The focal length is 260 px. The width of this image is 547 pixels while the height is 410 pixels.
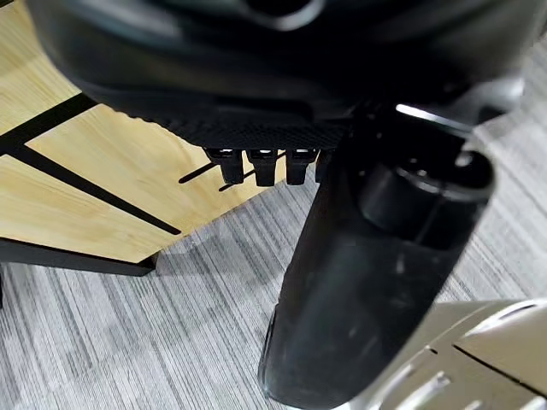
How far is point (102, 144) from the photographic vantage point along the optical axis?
256 millimetres

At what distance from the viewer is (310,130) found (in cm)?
6.8

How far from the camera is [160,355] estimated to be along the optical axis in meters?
0.590

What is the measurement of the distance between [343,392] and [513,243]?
29.14 inches

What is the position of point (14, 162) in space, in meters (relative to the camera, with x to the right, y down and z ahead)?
(-0.236, -0.046, 0.221)

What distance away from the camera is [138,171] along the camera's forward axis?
31.6 centimetres

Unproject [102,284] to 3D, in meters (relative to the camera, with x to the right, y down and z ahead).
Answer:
(-0.455, 0.170, 0.637)

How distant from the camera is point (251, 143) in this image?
0.273ft

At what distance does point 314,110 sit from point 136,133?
0.891 feet

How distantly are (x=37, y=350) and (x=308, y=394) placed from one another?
2.729ft

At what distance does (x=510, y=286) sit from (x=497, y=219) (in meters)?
0.158

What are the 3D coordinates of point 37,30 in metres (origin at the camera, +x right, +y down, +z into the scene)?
(-0.046, -0.034, 0.047)

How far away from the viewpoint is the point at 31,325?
24.28 inches

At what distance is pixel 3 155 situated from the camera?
21.0 cm

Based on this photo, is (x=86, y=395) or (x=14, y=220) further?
(x=86, y=395)

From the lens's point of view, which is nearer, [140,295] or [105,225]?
[105,225]

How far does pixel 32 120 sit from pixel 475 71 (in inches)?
11.12

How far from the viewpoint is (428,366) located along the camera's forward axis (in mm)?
234

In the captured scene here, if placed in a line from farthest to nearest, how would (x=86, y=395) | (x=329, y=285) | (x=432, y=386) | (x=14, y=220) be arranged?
(x=86, y=395) > (x=14, y=220) > (x=432, y=386) > (x=329, y=285)

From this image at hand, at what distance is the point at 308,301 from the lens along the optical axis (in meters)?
0.066

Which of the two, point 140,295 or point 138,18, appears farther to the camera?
point 140,295

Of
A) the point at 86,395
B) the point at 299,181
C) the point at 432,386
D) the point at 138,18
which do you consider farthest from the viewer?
the point at 86,395

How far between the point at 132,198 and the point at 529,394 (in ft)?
1.427
